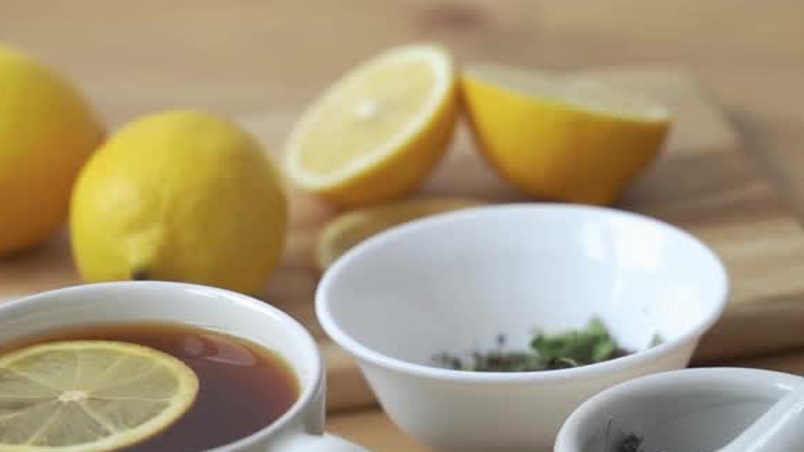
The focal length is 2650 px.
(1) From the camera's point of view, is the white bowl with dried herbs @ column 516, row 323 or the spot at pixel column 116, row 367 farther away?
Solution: That's the white bowl with dried herbs @ column 516, row 323.
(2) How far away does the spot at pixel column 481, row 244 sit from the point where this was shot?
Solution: I'd estimate 76.6 cm.
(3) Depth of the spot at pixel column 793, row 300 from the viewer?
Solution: Roughly 77.9 cm from the viewpoint.
